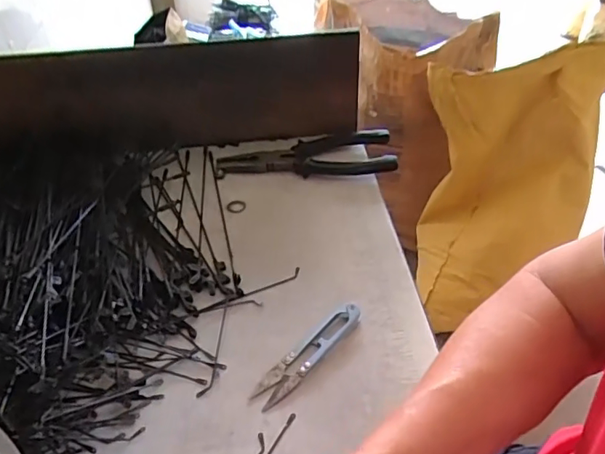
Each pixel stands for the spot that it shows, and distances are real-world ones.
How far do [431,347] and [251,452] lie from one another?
146 millimetres

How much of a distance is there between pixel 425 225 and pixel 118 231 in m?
0.959

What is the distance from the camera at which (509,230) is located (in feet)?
3.595

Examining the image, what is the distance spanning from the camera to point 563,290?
318mm

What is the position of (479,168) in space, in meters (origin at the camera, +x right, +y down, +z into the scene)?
(0.377, -0.124, 1.097)

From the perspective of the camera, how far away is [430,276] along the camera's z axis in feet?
4.061

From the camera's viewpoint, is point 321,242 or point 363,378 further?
point 321,242

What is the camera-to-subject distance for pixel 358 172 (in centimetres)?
52.1

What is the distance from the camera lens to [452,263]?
1.176 m

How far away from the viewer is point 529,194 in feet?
3.463

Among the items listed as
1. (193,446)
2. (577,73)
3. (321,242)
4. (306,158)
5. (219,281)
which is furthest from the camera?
(577,73)

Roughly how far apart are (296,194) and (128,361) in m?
0.225

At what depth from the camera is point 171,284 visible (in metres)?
0.416

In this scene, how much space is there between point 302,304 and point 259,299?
3.4cm

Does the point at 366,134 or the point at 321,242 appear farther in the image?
the point at 366,134

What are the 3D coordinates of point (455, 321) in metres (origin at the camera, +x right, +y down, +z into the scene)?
(0.363, 0.223, 1.221)

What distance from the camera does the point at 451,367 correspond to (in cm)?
29.3

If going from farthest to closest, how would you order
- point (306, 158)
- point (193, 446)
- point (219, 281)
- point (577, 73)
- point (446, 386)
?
point (577, 73) → point (306, 158) → point (219, 281) → point (193, 446) → point (446, 386)

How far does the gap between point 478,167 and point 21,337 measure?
0.956m

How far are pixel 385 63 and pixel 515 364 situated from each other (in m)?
0.847

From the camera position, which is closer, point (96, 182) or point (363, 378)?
point (363, 378)

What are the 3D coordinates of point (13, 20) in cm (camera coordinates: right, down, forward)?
(-103.7, -74.4, 191.5)

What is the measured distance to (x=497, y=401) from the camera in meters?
0.288
